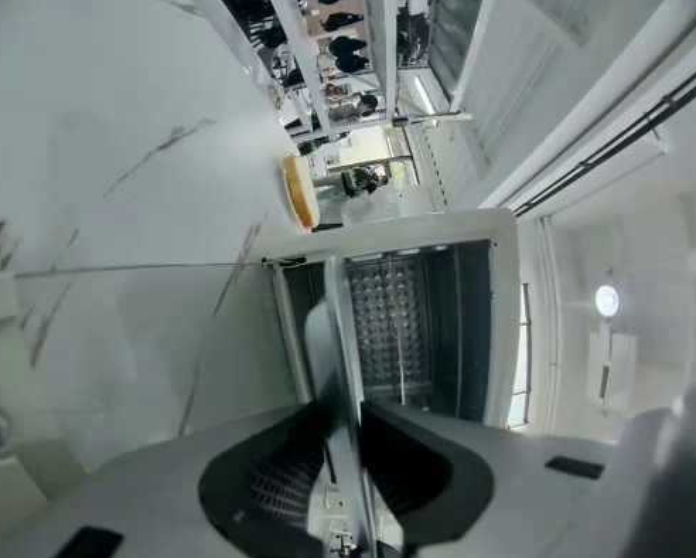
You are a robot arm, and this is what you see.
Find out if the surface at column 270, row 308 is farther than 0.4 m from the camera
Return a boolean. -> false
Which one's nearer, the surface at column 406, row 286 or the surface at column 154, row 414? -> the surface at column 154, row 414
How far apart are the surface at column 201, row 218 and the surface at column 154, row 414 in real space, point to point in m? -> about 0.143 m
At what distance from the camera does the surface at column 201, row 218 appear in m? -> about 0.150 m
